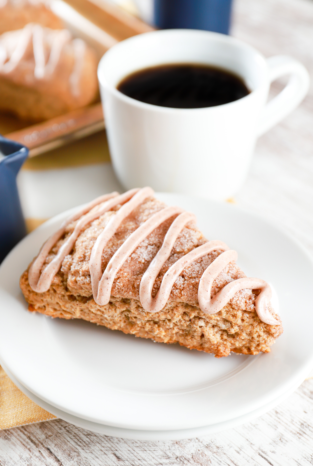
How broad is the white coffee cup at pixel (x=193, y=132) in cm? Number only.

8.9

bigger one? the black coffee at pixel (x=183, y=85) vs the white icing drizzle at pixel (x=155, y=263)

white icing drizzle

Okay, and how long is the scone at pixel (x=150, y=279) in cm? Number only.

10.7

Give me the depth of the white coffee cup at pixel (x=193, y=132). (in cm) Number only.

31.4

